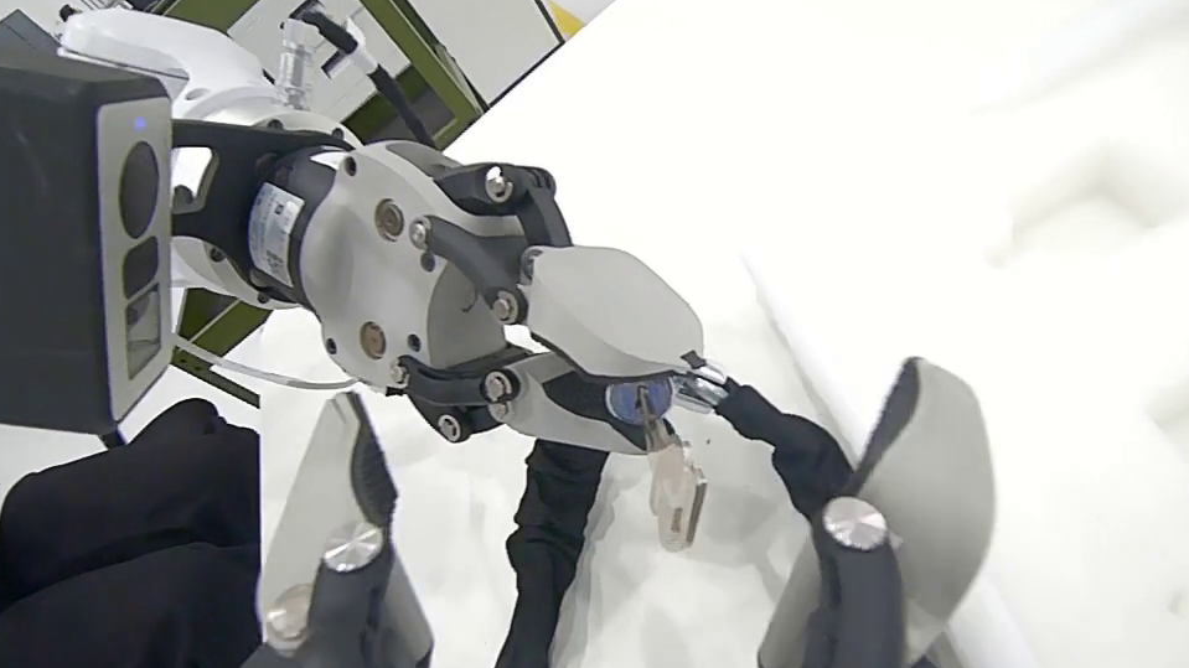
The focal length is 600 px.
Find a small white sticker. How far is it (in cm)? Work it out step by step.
Position in the image: (277, 211)
Edges: (268, 274), (279, 189)
Apparent size = sqrt((279 - 268)**2 + (274 - 189)**2) = 86 px
True size ~ 2.7 cm
Distance = focal length * true size / apparent size = 600 * 2.7 / 86 = 18.8 cm
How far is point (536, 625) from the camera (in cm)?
24.3
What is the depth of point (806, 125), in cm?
31.3
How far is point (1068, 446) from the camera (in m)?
0.17
